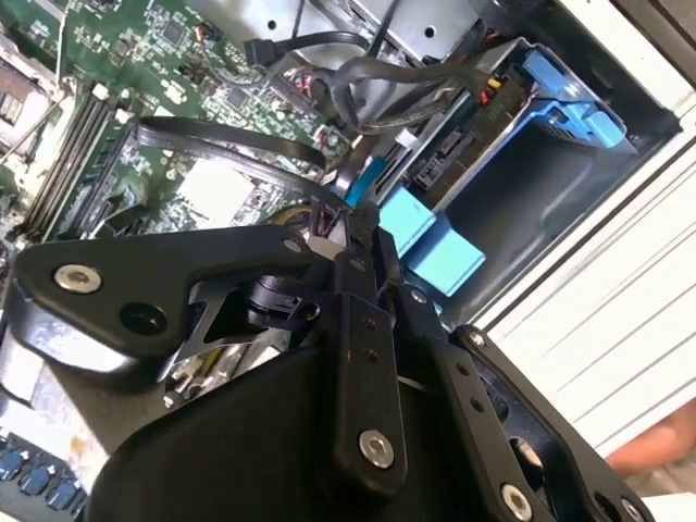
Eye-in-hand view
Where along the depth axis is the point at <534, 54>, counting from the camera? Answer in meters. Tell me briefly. Looking through the camera, the point at <534, 54> is about 0.164 m away.
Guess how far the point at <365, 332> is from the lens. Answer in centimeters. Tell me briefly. Seen from the camera, the point at <365, 332> lies at a depth of 8.8 cm.
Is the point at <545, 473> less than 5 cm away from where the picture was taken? no
